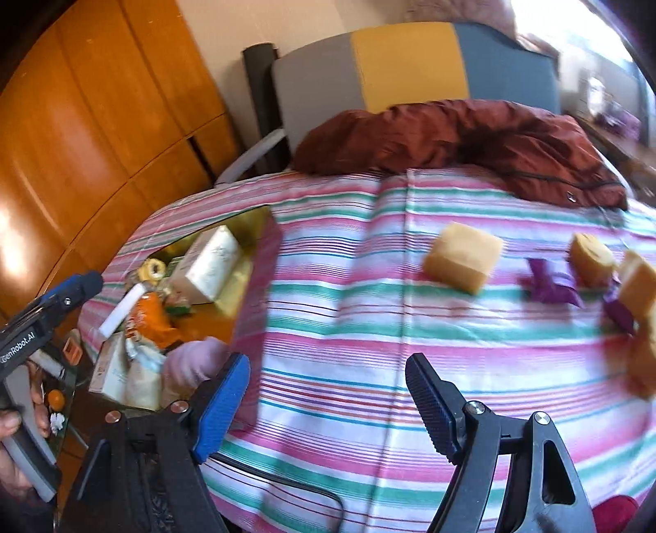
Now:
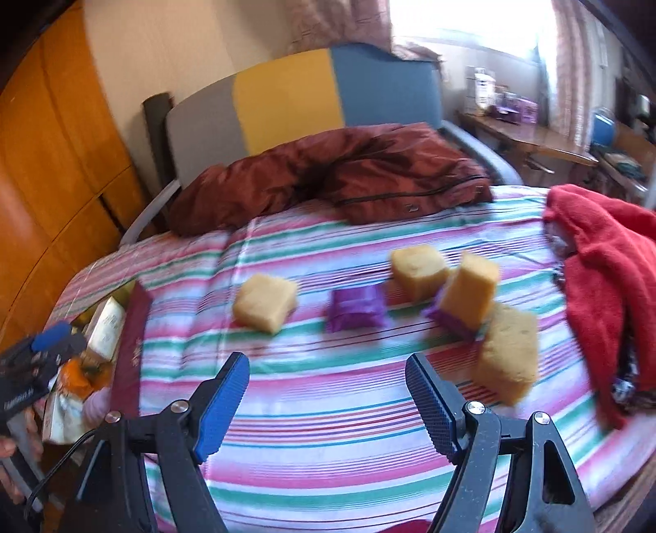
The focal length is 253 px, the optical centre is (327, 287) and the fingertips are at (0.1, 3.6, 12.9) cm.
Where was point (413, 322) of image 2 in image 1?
[590, 307]
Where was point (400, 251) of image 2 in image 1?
[580, 236]
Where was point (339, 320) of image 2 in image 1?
[544, 290]
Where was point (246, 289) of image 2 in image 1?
[448, 236]
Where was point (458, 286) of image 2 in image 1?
[637, 279]
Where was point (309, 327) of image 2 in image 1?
[508, 293]
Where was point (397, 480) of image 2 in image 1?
[600, 456]
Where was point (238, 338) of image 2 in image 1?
[428, 293]
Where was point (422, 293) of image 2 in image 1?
[599, 281]
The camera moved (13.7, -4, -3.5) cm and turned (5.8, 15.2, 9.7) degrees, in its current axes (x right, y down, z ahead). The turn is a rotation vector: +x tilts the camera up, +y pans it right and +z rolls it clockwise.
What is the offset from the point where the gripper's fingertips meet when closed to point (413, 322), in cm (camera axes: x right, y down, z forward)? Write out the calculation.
In image 1: (590, 307)
Lens distortion: too large to triangulate
Depth ≈ 25.3 cm
Right of the camera ≈ 9.0 cm
Down from the camera ≈ 3.6 cm
Offset = (right, down, depth) - fingertips = (9.0, 3.6, 25.3) - (0.1, 3.6, 12.9) = (8.9, 0.0, 12.4) cm
Is that point where the fingertips would close? no
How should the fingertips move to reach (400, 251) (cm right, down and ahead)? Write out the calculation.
In image 1: (580, 236)
Lens distortion: too large to triangulate
Depth ≈ 28.1 cm
Right of the camera ≈ 8.4 cm
Down from the camera ≈ -4.1 cm
Offset = (right, down, depth) - fingertips = (8.4, -4.1, 28.1) - (0.1, 3.6, 12.9) = (8.3, -7.7, 15.2) cm
Is that point where the fingertips would close? no
